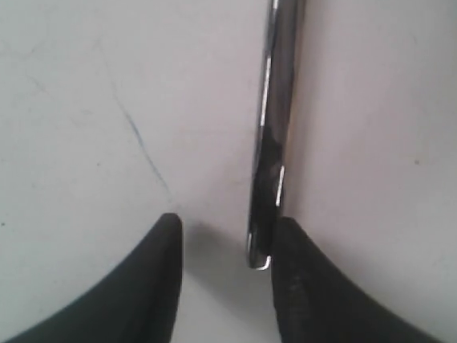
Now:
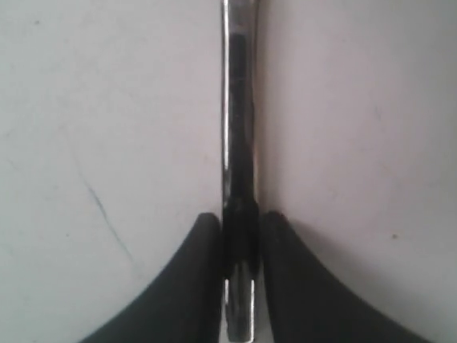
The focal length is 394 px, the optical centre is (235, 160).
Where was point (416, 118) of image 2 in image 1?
[415, 53]
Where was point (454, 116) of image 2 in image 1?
[446, 50]
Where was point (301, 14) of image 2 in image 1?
out of view
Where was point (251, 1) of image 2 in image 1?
out of view
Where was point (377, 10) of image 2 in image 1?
out of view
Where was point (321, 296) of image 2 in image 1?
on the gripper
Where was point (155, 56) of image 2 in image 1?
out of view
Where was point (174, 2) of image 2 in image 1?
out of view
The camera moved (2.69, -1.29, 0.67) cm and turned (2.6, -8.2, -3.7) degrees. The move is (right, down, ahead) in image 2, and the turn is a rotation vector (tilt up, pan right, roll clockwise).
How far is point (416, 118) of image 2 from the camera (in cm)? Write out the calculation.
Match in image 1: (415, 53)
Lens distortion: small
Corrected for the turn = (415, 53) rotated by (-2.6, 8.2, 3.7) degrees = (493, 79)
Shift in x = 493 - 416 = 77 px
Pixels from centre = 493 - 235 = 258 px
Depth = (focal length * move right - pixels from centre * move ahead) / shift = (394 * 2.69 - 258 * 0.67) / 77 = (1059.86 - 172.86) / 77 = 887 / 77 = 11.5 cm
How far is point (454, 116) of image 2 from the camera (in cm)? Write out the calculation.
Match in image 1: (446, 50)
Lens distortion: small
Corrected for the turn = (446, 50) rotated by (-2.6, 8.2, 3.7) degrees = (529, 76)
Shift in x = 529 - 454 = 75 px
Pixels from centre = 529 - 235 = 294 px
Depth = (focal length * move right - pixels from centre * move ahead) / shift = (394 * 2.69 - 294 * 0.67) / 75 = (1059.86 - 196.98) / 75 = 862.88 / 75 = 11.5 cm
